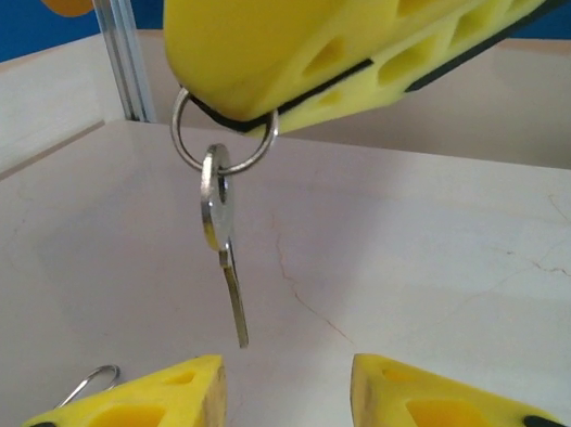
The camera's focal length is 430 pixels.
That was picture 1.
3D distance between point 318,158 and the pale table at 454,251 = 8.9 inches
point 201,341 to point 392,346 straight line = 5.3 inches
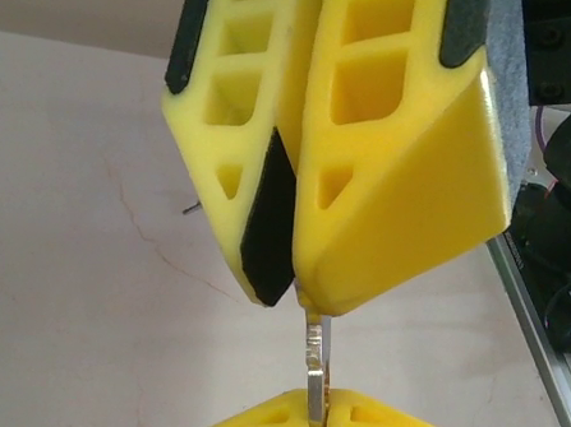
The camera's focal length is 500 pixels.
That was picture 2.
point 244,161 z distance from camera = 3.0 inches
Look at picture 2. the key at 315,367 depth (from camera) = 3.1 inches
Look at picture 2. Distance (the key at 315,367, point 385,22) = 2.1 inches
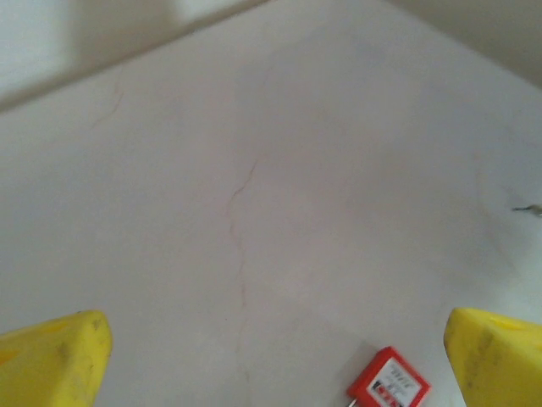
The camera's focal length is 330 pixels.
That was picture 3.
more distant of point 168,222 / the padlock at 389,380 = point 168,222
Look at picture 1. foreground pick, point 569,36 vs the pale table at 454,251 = the pale table at 454,251
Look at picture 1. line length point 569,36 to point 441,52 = 21.2 inches
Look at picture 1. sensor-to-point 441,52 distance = 2.7 inches
